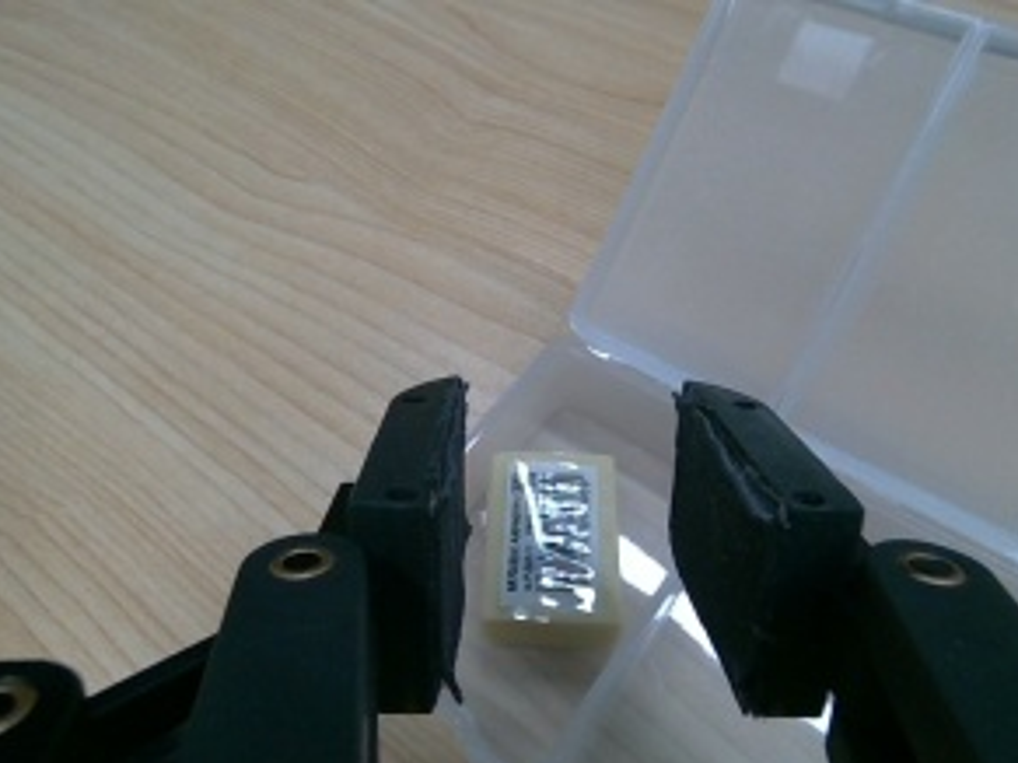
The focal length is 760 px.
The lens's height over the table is 13.0 cm.
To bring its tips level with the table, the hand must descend 3.5 cm.
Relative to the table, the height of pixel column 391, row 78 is 0.0 cm.
